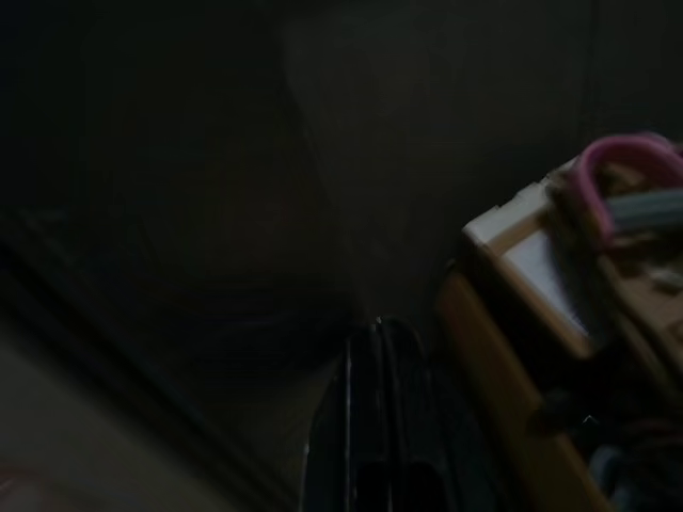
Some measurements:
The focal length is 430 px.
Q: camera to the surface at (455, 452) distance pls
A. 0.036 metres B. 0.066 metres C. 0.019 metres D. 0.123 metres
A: B
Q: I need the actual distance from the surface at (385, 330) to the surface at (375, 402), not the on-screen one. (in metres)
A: 0.022 metres.
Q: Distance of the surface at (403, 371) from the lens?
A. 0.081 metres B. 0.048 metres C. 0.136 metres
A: A
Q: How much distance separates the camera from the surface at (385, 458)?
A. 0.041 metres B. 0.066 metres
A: B
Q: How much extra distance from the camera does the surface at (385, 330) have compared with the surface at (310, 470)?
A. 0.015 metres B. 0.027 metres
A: B
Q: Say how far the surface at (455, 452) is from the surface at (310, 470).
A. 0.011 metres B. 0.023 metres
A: B
